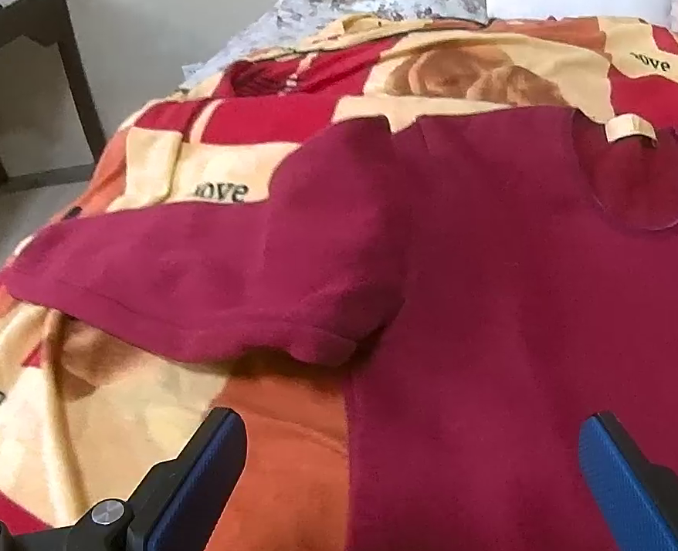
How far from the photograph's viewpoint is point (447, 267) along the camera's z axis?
255 millimetres

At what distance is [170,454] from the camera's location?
21.4 cm

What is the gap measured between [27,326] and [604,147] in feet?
1.374

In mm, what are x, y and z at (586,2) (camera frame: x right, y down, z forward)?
(419, -499, 659)

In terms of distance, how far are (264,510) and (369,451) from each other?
5.6cm

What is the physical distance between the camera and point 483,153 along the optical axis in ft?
0.975

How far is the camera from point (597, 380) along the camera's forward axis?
0.660ft

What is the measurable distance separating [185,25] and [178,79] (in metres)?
0.201

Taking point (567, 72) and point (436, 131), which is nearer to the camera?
point (436, 131)

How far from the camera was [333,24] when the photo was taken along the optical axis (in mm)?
743

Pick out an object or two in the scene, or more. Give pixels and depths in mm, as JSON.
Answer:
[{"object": "patchwork blanket", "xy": [125, 379], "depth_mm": 242}, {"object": "maroon shirt", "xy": [573, 332], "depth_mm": 221}]

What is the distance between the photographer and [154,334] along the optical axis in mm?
247

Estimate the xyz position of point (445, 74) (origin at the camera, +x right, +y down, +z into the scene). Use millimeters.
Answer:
(95, -192, 413)

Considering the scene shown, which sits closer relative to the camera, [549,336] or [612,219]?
[549,336]

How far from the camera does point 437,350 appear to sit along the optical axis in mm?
228

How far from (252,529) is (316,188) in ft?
0.549

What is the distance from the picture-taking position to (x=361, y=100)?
35.7 cm
